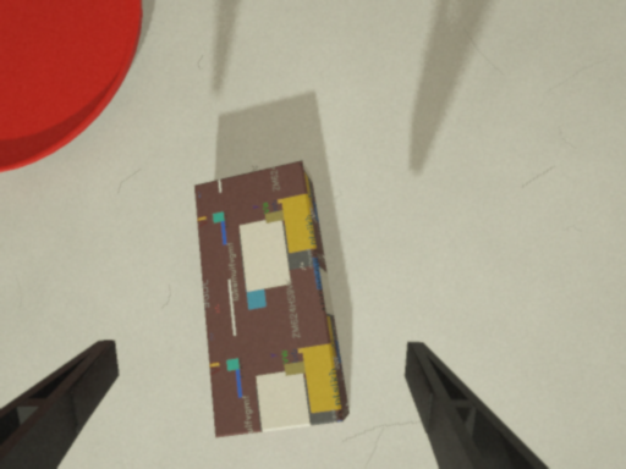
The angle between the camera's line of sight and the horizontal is 72 degrees.
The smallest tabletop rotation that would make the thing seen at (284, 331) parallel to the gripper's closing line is 81 degrees.
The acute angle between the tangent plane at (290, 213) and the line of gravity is 90 degrees.
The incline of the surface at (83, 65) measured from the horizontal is 0 degrees.
